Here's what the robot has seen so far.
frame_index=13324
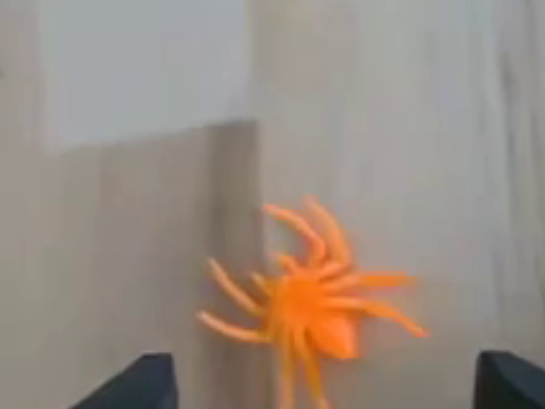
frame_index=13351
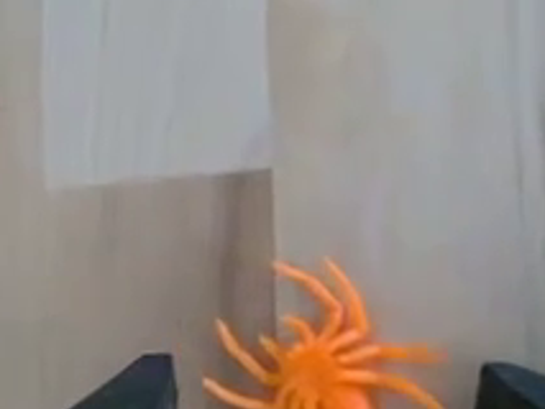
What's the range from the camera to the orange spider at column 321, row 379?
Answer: approximately 0.119 meters
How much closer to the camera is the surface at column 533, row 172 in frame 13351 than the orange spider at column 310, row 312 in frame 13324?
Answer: 0.020 meters
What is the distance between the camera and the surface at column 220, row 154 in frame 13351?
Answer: approximately 0.131 meters
